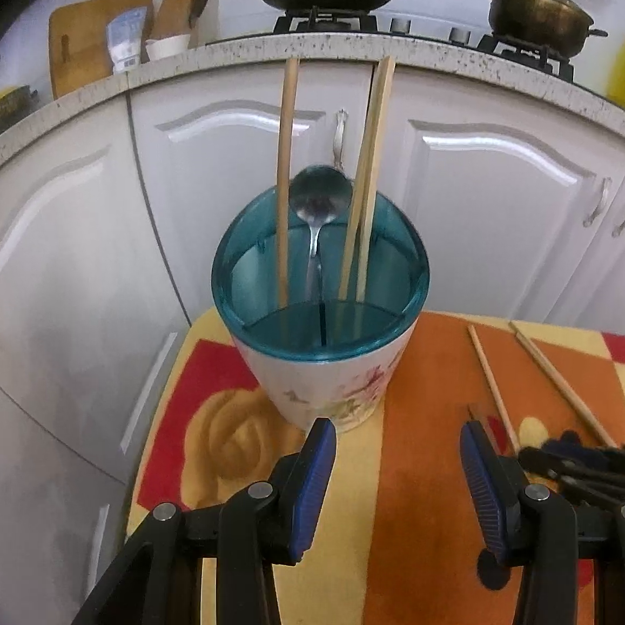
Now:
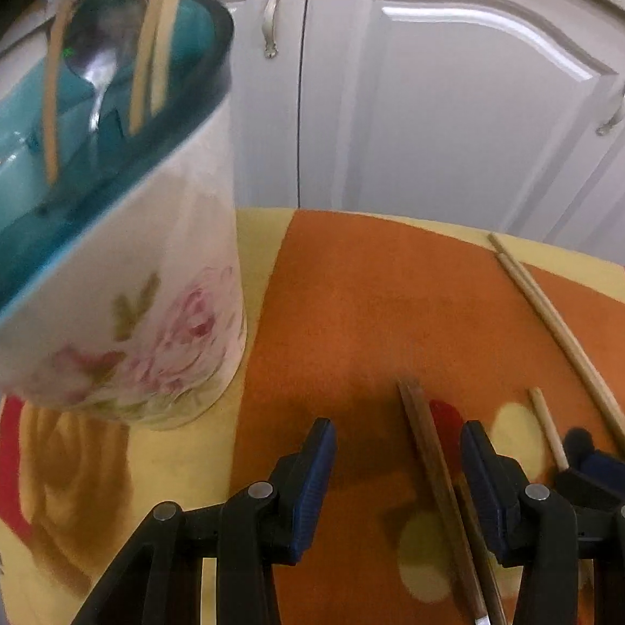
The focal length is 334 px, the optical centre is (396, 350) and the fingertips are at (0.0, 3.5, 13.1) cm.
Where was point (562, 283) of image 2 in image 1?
[557, 349]
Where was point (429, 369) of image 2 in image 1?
[482, 402]
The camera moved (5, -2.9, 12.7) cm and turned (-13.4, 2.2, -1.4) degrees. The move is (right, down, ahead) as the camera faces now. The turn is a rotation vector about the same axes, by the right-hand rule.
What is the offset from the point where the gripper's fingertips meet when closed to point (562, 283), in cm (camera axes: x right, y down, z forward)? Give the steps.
Match in image 1: (557, 349)
Lens distortion: too large to triangulate
Depth by eye ≈ 19.8 cm
Right of the camera ≈ 11.0 cm
Down from the camera ≈ -4.4 cm
Offset = (right, down, depth) − fingertips = (11.0, -4.4, 19.8) − (0.0, 3.5, 13.1) = (11.0, -7.9, 6.7) cm
Between the fingers? no
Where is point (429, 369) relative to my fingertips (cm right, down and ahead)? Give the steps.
Match in image 1: (482, 402)
Lens distortion: too large to triangulate
Depth by eye ≈ 15.6 cm
Right of the camera = (x − centre x) × depth / focal length = (429 − 396) × 15.6 / 334 = 1.5 cm
Down from the camera = (y − centre y) × depth / focal length = (369 − 350) × 15.6 / 334 = 0.9 cm
Offset = (right, down, depth) − fingertips = (1.5, 0.9, 15.6) − (0.0, 3.5, 13.1) = (1.5, -2.6, 2.5) cm
Between the fingers? no
